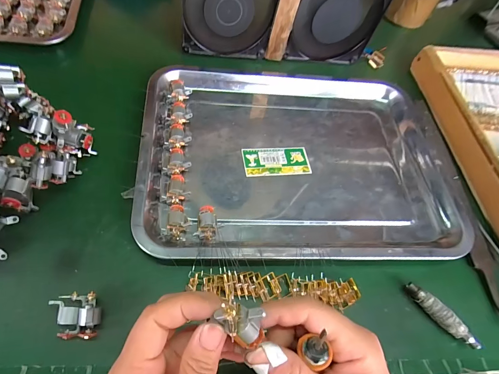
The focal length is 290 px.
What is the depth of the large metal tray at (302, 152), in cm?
35.3
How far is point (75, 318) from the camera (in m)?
0.23
